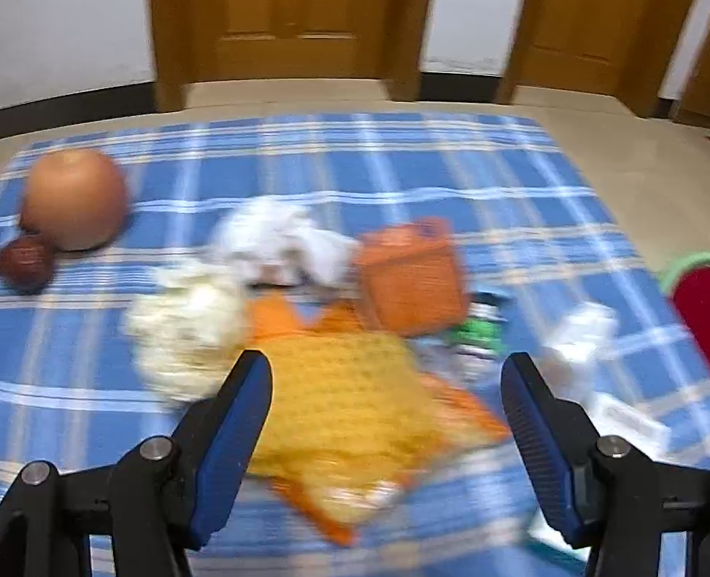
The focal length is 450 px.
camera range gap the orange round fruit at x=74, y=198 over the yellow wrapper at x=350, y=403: 5 cm
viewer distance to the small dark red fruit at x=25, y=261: 23 cm
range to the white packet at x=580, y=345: 16 cm
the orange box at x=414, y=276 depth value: 21 cm
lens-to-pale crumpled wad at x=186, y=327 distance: 18 cm
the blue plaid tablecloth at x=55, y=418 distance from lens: 19 cm
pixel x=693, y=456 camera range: 19 cm
